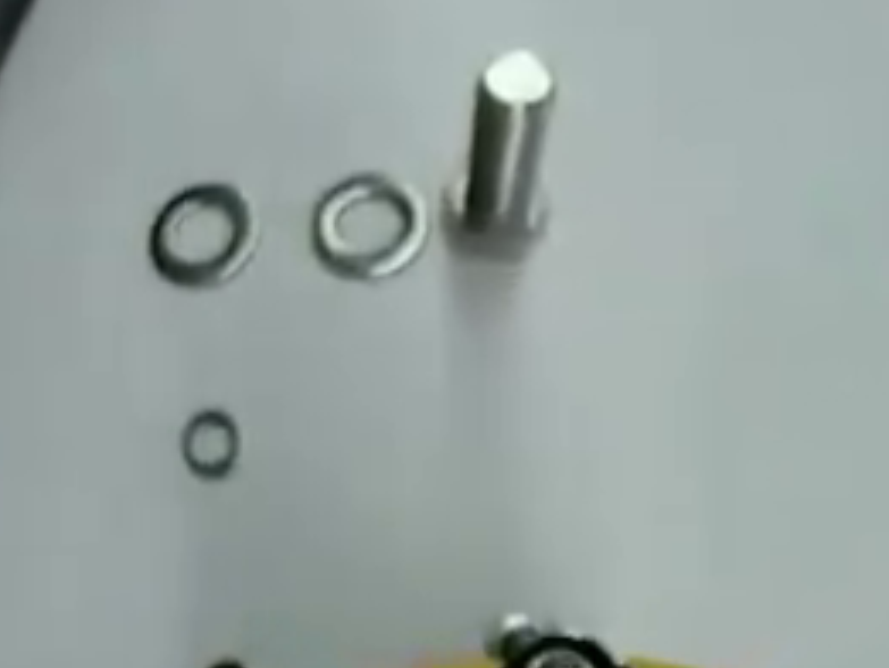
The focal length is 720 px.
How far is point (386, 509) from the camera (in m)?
0.19
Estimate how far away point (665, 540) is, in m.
0.20
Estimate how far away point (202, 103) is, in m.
0.23
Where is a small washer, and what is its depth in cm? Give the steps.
Location: (352, 260)
Edges: (315, 226), (427, 226)
Size in pixels = 427 - 315 = 112 px
Actual size ≈ 3.5 cm
Depth = focal length * actual size / size in pixels = 720 * 3.5 / 112 = 22.5 cm
